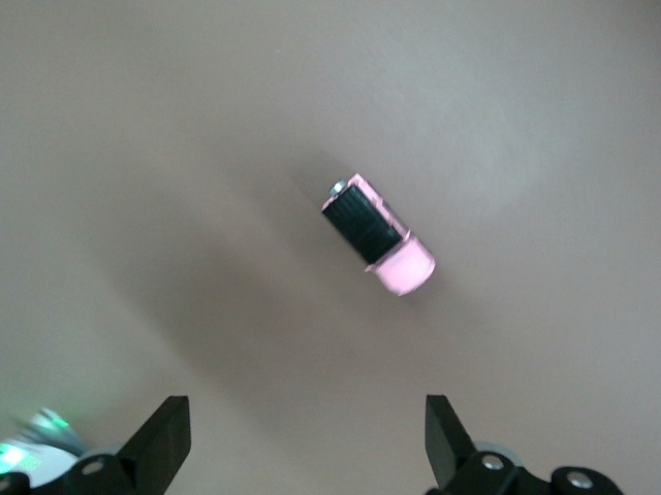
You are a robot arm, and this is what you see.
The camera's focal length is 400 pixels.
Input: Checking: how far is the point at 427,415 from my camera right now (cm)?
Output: 14.6 cm
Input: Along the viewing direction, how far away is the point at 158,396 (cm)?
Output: 50.4 cm
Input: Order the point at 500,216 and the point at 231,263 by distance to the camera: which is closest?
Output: The point at 500,216
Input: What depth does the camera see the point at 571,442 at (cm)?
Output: 43.1 cm
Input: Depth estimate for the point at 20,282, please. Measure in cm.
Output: 49.9 cm
